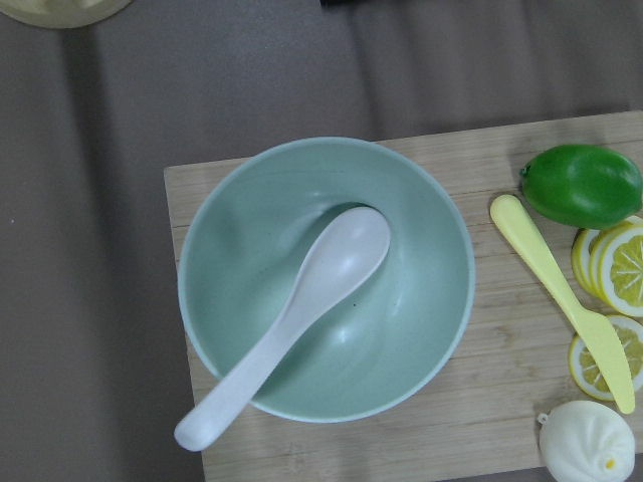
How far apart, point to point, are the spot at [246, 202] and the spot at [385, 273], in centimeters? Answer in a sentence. Measured point to point, the spot at [246, 202] and the spot at [385, 273] are 8.9 cm apart.
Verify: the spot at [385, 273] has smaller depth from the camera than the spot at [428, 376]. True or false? false
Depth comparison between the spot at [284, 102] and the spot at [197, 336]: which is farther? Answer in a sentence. Between the spot at [284, 102] and the spot at [197, 336], the one lying at greater depth is the spot at [284, 102].
